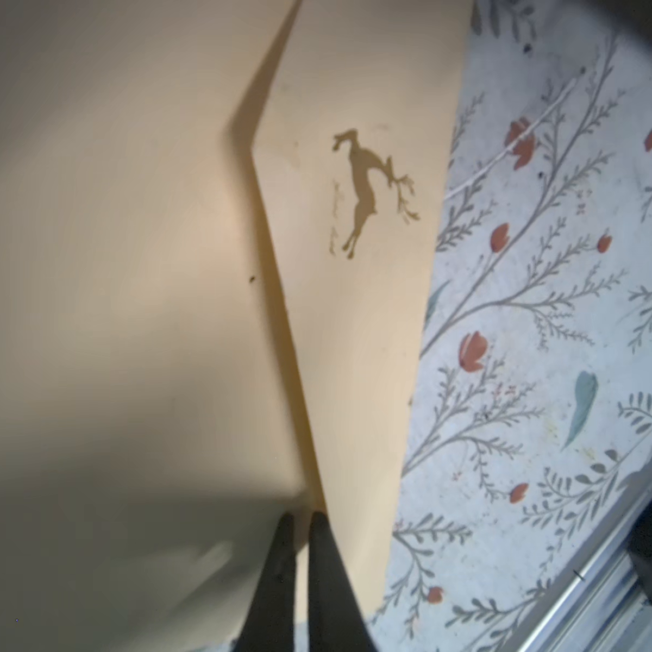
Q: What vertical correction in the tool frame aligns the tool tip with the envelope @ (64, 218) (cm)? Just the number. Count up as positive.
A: +7
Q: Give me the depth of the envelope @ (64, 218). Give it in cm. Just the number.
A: 7
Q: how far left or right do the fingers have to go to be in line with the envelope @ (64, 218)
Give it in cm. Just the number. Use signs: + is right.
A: -4
